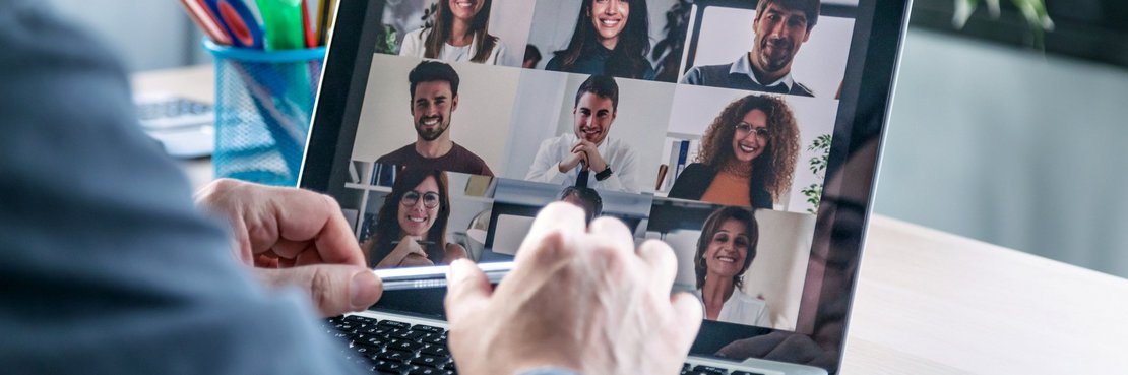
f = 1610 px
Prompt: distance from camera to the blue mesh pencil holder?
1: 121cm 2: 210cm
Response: 1

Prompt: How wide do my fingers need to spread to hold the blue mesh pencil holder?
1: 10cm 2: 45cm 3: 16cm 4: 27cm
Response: 1

